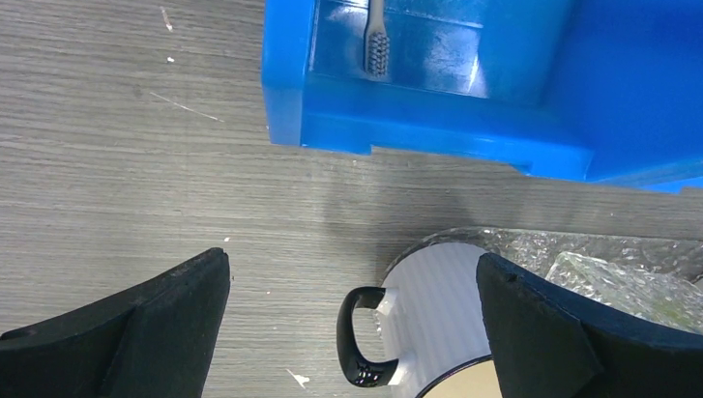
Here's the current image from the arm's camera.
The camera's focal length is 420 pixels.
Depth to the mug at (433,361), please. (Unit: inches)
7.0

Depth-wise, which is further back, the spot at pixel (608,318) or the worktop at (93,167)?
worktop at (93,167)

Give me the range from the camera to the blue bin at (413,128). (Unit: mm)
169

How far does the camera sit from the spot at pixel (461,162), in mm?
239

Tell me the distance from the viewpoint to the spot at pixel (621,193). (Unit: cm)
25.7

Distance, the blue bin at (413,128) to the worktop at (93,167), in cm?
17.0

